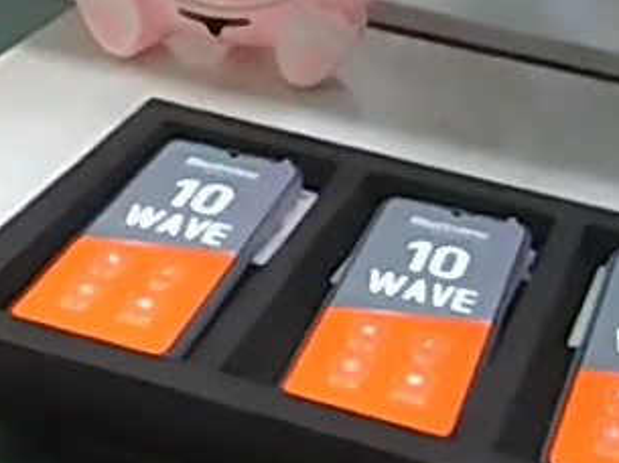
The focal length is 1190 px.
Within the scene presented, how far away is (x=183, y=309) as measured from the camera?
536 millimetres

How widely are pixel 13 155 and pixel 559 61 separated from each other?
41.6 cm

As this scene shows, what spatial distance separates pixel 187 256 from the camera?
0.568 meters

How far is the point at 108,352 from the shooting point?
0.497m

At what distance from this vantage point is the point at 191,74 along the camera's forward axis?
2.873 feet

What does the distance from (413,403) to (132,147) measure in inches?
8.99

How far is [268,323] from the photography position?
521mm

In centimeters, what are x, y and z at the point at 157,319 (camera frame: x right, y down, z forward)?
(-6.7, 3.9, 52.9)

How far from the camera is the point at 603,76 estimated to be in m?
0.896

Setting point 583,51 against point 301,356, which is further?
point 583,51

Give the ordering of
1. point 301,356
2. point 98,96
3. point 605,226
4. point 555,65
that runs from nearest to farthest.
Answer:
point 301,356 < point 605,226 < point 98,96 < point 555,65

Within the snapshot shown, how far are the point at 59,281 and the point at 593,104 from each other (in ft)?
1.482

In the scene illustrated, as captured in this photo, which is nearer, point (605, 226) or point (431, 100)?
point (605, 226)

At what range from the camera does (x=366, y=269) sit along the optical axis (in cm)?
56.4

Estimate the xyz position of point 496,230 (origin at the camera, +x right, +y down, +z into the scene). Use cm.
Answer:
(9.4, -0.1, 59.3)

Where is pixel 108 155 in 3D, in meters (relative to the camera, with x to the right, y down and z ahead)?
(-0.101, -0.038, 0.620)

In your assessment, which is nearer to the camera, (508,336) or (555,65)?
(508,336)

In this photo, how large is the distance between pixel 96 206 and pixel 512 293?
0.207m

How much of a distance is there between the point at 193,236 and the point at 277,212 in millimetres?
48

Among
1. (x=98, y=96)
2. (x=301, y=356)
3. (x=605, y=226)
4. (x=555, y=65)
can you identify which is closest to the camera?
(x=301, y=356)

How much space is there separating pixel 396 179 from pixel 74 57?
1.085ft

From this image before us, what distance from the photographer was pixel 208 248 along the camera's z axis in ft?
1.883

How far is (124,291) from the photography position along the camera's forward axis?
54.4 centimetres
